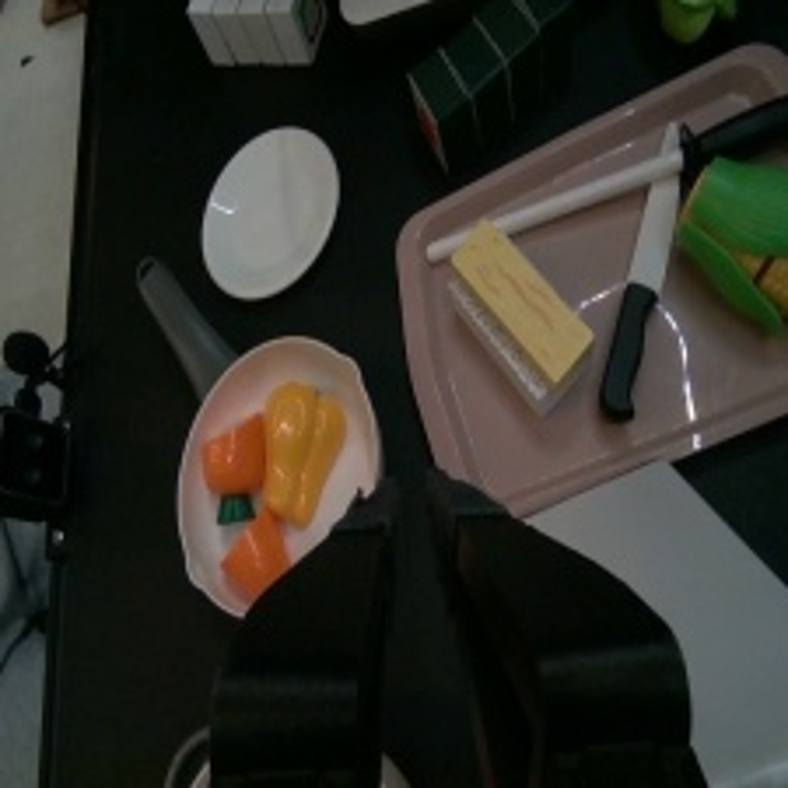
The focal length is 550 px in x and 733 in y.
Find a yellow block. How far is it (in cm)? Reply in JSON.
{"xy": [555, 341], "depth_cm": 27.2}
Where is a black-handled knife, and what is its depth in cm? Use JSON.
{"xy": [646, 285], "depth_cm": 28.1}
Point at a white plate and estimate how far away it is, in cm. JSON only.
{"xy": [271, 208], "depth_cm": 39.5}
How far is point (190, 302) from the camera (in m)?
0.394
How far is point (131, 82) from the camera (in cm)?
50.1
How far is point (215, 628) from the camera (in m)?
0.329
